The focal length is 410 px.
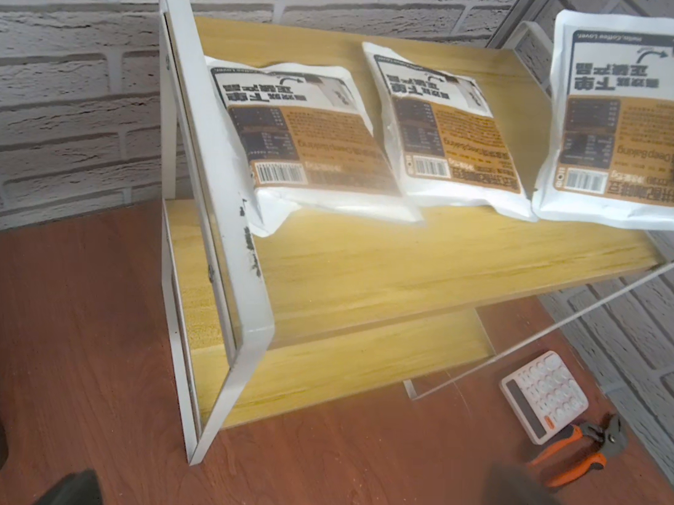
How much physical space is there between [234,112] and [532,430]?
56.9cm

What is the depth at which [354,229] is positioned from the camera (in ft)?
0.684

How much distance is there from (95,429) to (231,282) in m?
0.367

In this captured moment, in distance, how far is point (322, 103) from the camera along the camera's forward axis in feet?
0.715

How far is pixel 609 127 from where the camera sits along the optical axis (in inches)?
10.24

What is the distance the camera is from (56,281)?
0.451m

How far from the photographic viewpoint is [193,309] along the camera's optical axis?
1.090 ft

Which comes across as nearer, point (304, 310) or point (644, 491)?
point (304, 310)

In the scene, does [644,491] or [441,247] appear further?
[644,491]

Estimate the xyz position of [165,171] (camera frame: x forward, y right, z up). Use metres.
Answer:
(0.344, -0.150, 0.066)

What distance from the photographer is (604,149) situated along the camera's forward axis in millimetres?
259

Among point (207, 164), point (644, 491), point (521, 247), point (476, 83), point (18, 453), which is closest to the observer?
point (207, 164)

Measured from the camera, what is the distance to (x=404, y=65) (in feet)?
0.915

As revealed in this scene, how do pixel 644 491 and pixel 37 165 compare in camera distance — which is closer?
pixel 37 165

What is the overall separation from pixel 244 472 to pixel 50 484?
184 mm

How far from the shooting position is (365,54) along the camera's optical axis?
0.277 meters

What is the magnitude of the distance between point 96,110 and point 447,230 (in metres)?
0.389

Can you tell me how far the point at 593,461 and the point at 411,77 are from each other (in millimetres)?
566

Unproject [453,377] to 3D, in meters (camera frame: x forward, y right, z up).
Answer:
(0.583, 0.154, -0.159)

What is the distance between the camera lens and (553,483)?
56.0cm

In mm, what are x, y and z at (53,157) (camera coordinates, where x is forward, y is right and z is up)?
(429, -317, 99)

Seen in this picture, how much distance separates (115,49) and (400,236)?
34.2cm

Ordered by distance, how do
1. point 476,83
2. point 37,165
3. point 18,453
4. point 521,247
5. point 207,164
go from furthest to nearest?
point 37,165
point 18,453
point 476,83
point 521,247
point 207,164
